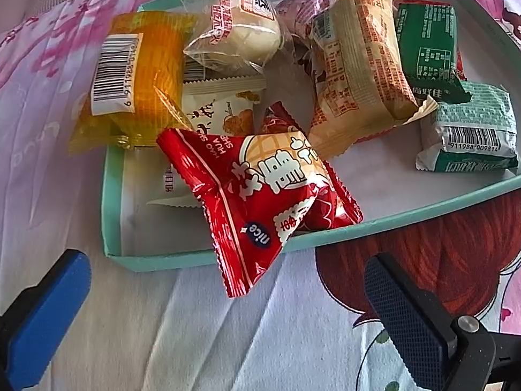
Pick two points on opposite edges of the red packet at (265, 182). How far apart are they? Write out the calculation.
Actual span ≈ 4.8 cm
Endpoints: (204, 212), (319, 158)
Span in the image = √((319 − 204)² + (212 − 158)²) = 127 px
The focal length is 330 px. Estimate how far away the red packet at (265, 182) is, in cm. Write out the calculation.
Depth = focal length × actual span / span in the image = 330 × 4.8 / 127 = 12.5 cm
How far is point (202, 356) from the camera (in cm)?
14.4
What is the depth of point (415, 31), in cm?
16.2
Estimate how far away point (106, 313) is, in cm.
16.6
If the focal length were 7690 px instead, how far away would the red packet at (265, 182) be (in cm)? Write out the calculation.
Depth = focal length × actual span / span in the image = 7690 × 4.8 / 127 = 290.6 cm
